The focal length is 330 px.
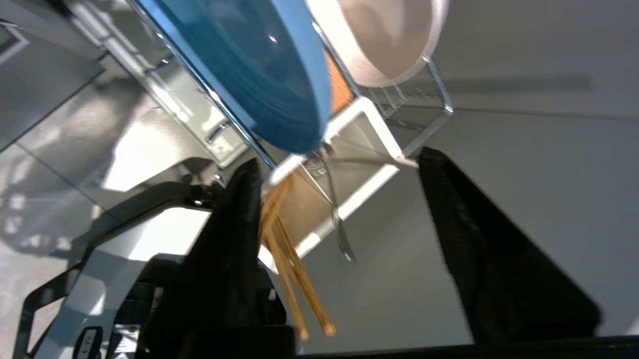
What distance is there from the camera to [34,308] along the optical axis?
22.93 inches

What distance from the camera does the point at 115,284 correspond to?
1.918 ft

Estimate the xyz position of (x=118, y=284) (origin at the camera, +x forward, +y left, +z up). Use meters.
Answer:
(0.587, 0.365, -0.183)

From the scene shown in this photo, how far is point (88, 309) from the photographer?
58.2 cm

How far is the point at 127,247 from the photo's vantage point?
57.5cm

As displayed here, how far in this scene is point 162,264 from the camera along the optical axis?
60.8 cm

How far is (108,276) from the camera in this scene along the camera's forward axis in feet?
1.905

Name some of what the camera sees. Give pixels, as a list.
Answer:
- white cup (349,175)
- fork (339,225)

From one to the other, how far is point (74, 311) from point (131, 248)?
0.506 feet

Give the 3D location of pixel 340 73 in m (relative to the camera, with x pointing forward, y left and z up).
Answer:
(0.280, -0.019, 0.096)

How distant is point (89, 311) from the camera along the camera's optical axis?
583 mm

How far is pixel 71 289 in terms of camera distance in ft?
1.907

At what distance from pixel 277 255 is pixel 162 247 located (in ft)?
1.272
